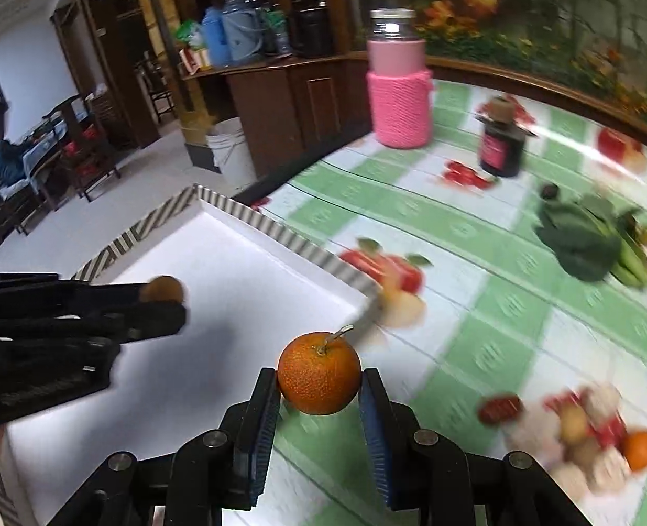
Is the box at 255,222 nearer the camera than the orange at 319,373 is?
No.
Is the green checked tablecloth at 465,279 less than 40 centimetres away from where the picture was taken?
Yes.
Please tell me the depth of the spot at pixel 272,493 as seen from the camera. Give it in cm. Answer in a sentence.
The depth of the spot at pixel 272,493 is 14.4 centimetres.
